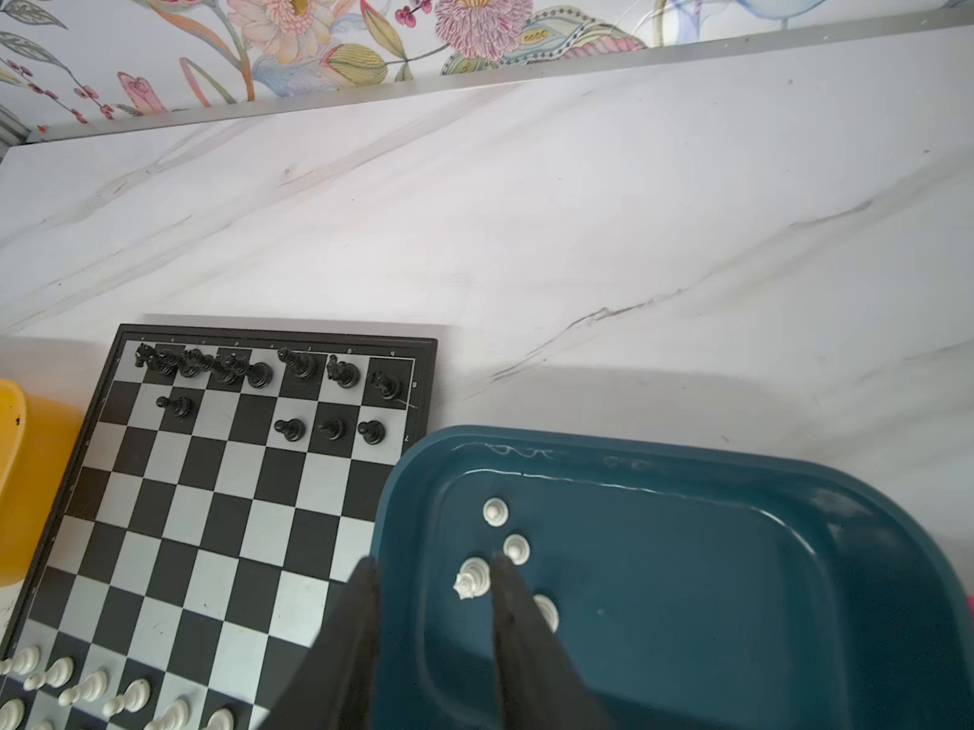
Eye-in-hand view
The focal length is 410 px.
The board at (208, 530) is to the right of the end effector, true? No
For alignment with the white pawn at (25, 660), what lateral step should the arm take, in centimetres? Left: 29.2 centimetres
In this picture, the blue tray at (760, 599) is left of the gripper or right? Right
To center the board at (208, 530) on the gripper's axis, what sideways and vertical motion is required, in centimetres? Left: 15.9 centimetres / down: 16.0 centimetres
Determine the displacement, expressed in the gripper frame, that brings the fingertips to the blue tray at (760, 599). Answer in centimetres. Right: 17.9 centimetres / down: 12.5 centimetres / forward: 7.5 centimetres
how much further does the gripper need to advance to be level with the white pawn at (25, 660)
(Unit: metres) ~0.110 metres
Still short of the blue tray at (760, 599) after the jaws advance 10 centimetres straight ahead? No
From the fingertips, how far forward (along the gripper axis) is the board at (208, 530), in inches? ~5.9 inches
